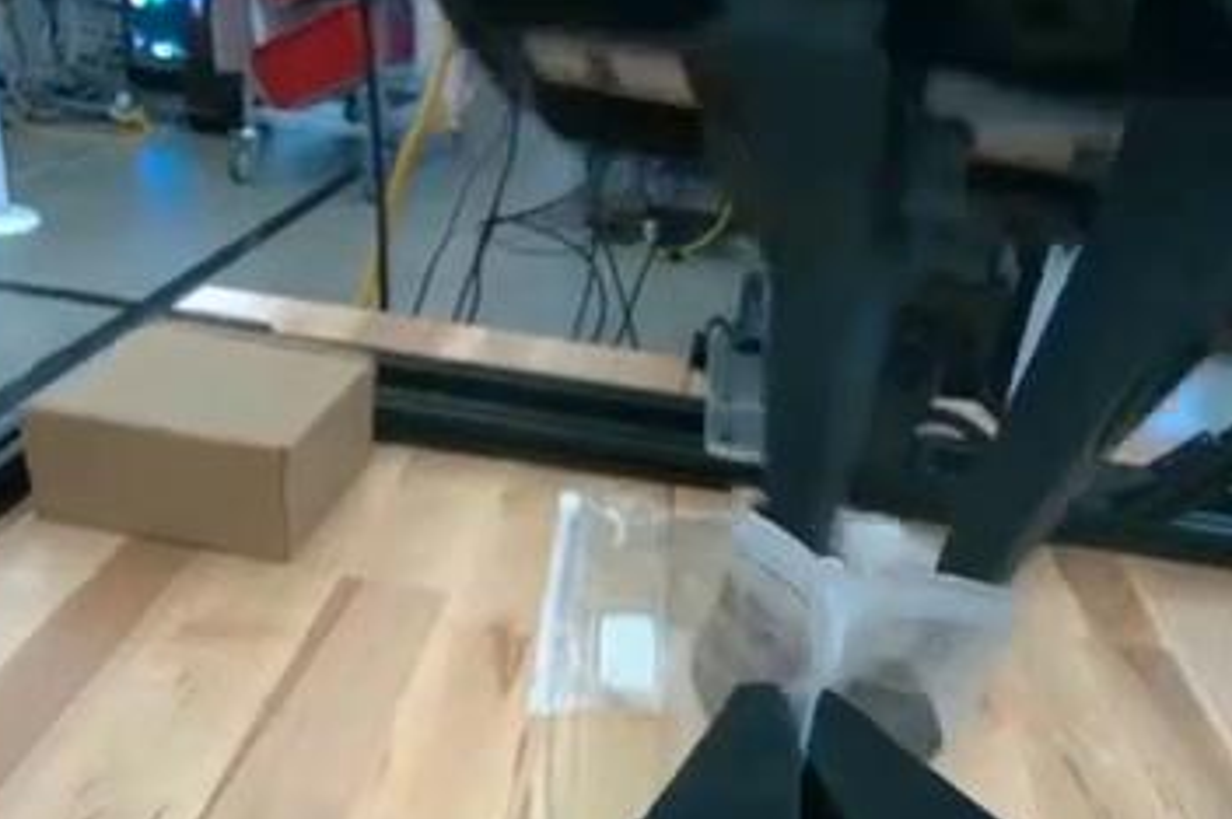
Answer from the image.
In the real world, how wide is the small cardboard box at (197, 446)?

13.3 centimetres wide.

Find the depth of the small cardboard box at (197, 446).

Close to 43.2 centimetres.

